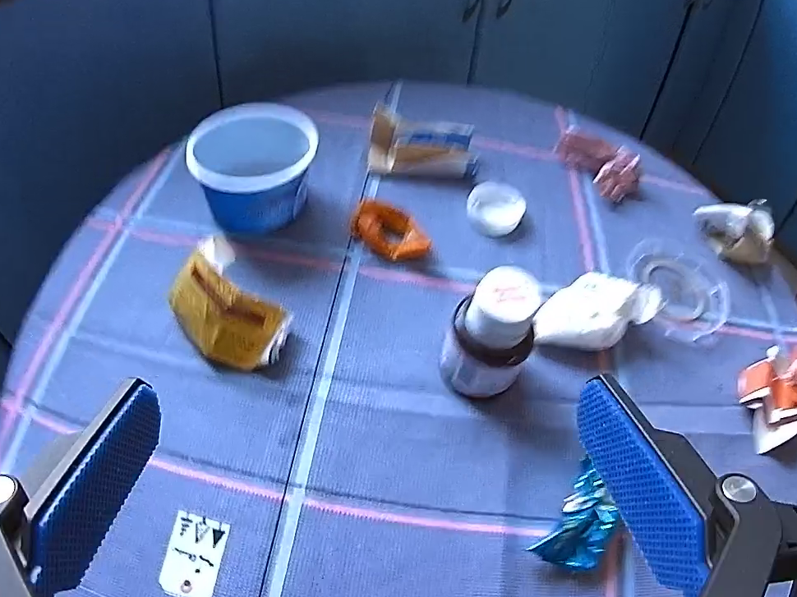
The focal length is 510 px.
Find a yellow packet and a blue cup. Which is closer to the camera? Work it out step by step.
Yellow packet: pixel (234, 328), depth ~ 26.0 cm
Blue cup: pixel (252, 153), depth ~ 35.2 cm
Comparison: 26.0 < 35.2
Closer to the camera: yellow packet
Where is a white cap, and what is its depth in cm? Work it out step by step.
Pixel: (503, 305)
Edges: (486, 345), (520, 269)
Size in pixels = sqrt((520 - 486)**2 + (345 - 269)**2) = 83 px
True size ~ 3.9 cm
Depth = focal length * true size / size in pixels = 510 * 3.9 / 83 = 24.0 cm
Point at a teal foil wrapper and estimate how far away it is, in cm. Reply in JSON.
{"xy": [590, 516], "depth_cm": 19.5}
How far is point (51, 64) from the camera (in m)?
0.385
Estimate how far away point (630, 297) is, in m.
0.277
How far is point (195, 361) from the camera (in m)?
0.266
